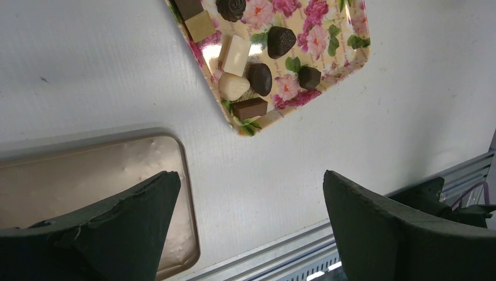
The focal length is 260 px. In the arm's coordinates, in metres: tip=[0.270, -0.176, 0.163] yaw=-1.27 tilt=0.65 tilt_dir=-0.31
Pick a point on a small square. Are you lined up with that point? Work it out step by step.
Small square: at (200, 26)
Spot straight below the gripper: (196, 116)
Error right in the picture: about 0.005 m
Error up in the picture: about 0.088 m
Picture right, in the arm's axes = (cos(yaw), sin(yaw)) = (cos(-1.27), sin(-1.27)) = (0.296, -0.955)
Picture up, in the arm's axes = (-sin(yaw), cos(yaw)) = (0.955, 0.296)
Move = error right * picture right + error up * picture up = 0.005 * (0.296, -0.955) + 0.088 * (0.955, 0.296) = (0.086, 0.021) m
Target = tip + move = (0.270, -0.176) + (0.086, 0.021) = (0.356, -0.155) m
Length of the move = sqrt(0.086^2 + 0.021^2) = 0.089 m
Lined up (within 0.02 m)? 0.089 >= 0.02, so no
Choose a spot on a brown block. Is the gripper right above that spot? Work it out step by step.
Brown block: at (248, 108)
Spot straight below the gripper: (196, 116)
Error right in the picture: about 0.053 m
Error up in the picture: about 0.008 m
Picture right, in the arm's axes = (cos(yaw), sin(yaw)) = (cos(-1.27), sin(-1.27)) = (0.296, -0.955)
Picture up, in the arm's axes = (-sin(yaw), cos(yaw)) = (0.955, 0.296)
Move = error right * picture right + error up * picture up = 0.053 * (0.296, -0.955) + 0.008 * (0.955, 0.296) = (0.023, -0.048) m
Target = tip + move = (0.270, -0.176) + (0.023, -0.048) = (0.293, -0.224) m
Length of the move = sqrt(0.023^2 + (-0.048)^2) = 0.053 m
Lined up (within 0.02 m)? 0.053 >= 0.02, so no
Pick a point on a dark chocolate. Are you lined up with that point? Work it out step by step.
Dark chocolate: at (259, 71)
Spot straight below the gripper: (196, 116)
Error right in the picture: about 0.065 m
Error up in the picture: about 0.046 m
Picture right, in the arm's axes = (cos(yaw), sin(yaw)) = (cos(-1.27), sin(-1.27)) = (0.296, -0.955)
Picture up, in the arm's axes = (-sin(yaw), cos(yaw)) = (0.955, 0.296)
Move = error right * picture right + error up * picture up = 0.065 * (0.296, -0.955) + 0.046 * (0.955, 0.296) = (0.063, -0.048) m
Target = tip + move = (0.270, -0.176) + (0.063, -0.048) = (0.333, -0.224) m
Length of the move = sqrt(0.063^2 + (-0.048)^2) = 0.079 m
Lined up (within 0.02 m)? 0.079 >= 0.02, so no
